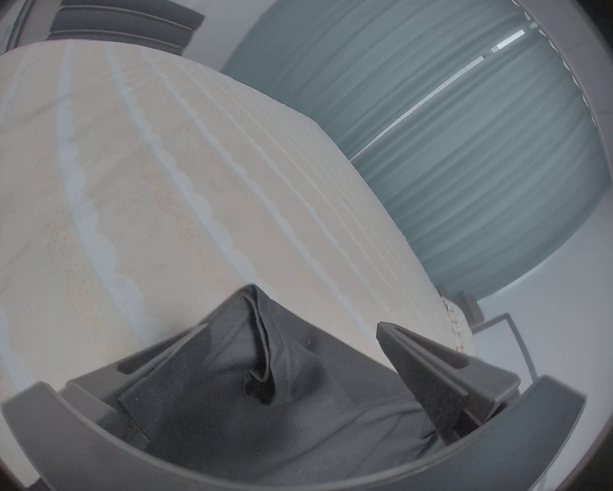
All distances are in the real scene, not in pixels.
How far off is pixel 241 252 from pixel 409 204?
1.388 m

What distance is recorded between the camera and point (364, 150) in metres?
1.185

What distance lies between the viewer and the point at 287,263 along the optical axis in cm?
17.1

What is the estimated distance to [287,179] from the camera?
0.261 meters

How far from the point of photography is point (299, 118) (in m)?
0.709

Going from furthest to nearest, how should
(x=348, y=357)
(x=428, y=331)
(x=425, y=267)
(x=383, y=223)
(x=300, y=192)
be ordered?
(x=425, y=267)
(x=383, y=223)
(x=428, y=331)
(x=300, y=192)
(x=348, y=357)

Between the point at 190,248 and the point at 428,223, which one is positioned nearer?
the point at 190,248

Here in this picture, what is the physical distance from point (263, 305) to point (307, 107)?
1.534 m

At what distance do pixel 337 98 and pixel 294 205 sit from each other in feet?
4.414

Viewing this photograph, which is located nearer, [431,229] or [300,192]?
[300,192]

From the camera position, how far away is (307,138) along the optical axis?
53.4cm

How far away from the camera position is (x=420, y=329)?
15.42 inches

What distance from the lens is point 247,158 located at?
0.698 feet

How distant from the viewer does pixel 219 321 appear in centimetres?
9.8

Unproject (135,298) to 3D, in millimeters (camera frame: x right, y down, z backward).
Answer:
(-90, 29, -70)

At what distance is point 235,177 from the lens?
17.6 cm

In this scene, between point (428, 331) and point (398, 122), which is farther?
point (398, 122)

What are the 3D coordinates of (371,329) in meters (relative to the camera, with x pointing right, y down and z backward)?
(0.085, 0.110, -0.220)

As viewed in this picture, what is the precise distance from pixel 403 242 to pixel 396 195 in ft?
1.739

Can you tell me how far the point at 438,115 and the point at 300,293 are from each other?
4.828 feet

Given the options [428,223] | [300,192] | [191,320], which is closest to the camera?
[191,320]

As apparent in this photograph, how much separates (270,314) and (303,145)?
446mm

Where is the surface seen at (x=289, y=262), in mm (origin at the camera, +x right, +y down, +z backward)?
(-16, 17, -173)
